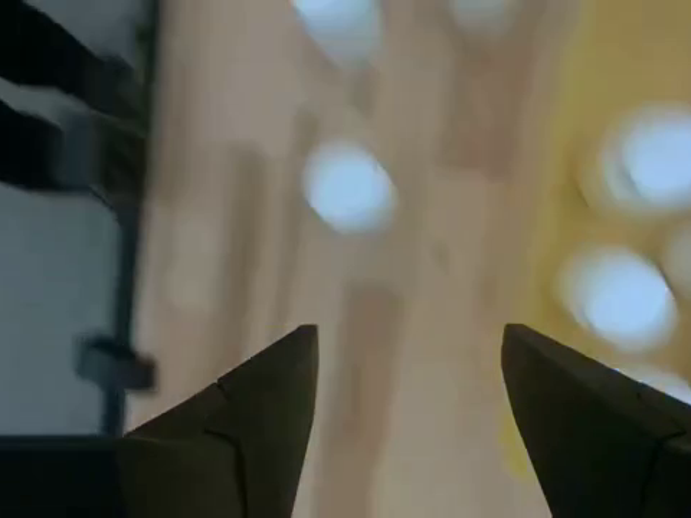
The point at 136,64 sits 0.31 meters from the camera.
The distance between the lens and the point at 292,484 is 0.08 meters.
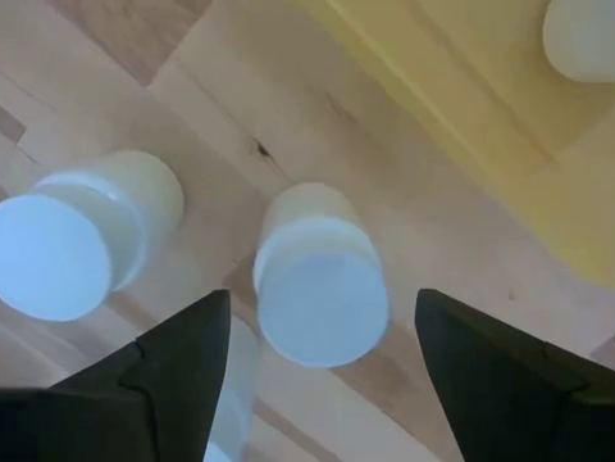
The point at 381,413 sits 0.21 meters from the camera.
The distance between the lens and the point at 402,262 is 0.18 meters.
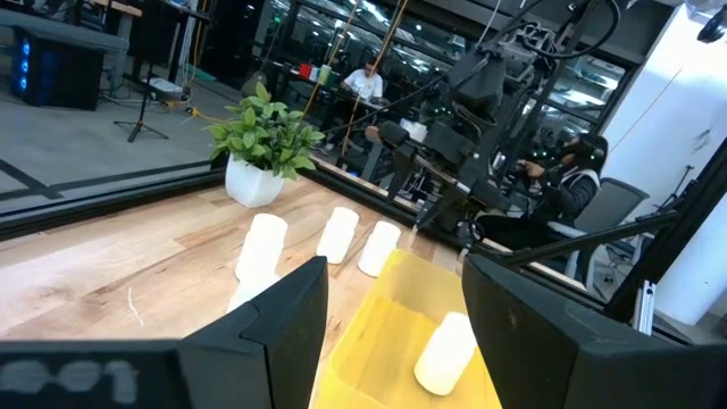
The point at 345,278 sits 0.48 meters from the camera.
The distance between the lens and the point at 382,55 is 3.50 meters.
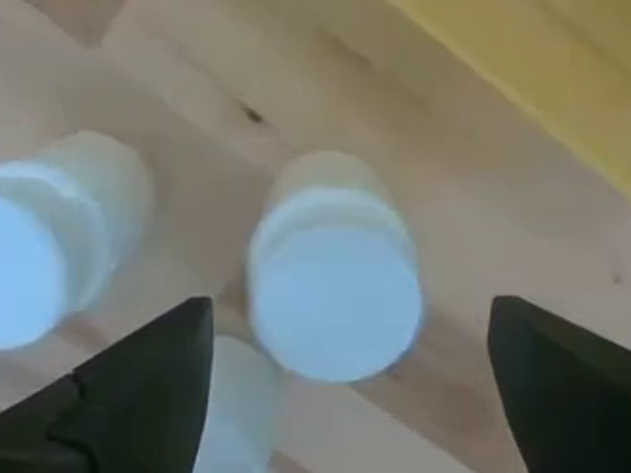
The point at 372,115 sits 0.19 meters from the camera.
The distance between the lens and the point at 332,2 is 0.18 meters.
